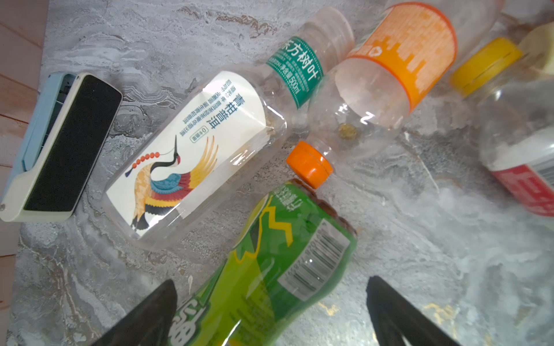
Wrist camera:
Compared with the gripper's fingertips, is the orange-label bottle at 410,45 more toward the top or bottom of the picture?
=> The orange-label bottle at 410,45 is nearer the top of the picture than the gripper's fingertips.
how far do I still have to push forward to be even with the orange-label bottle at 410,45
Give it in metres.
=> It's 0.06 m.
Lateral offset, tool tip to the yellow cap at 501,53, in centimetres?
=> From here, 13 cm right.
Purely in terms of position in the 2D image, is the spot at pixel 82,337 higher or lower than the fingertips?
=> The spot at pixel 82,337 is lower in the 2D image.
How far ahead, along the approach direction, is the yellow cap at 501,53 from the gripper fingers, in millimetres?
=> That'd be 65 mm.
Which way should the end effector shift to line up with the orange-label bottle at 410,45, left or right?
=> Hmm, right.
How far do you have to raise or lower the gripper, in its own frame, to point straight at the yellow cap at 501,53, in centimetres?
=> Move the gripper 10 cm up.
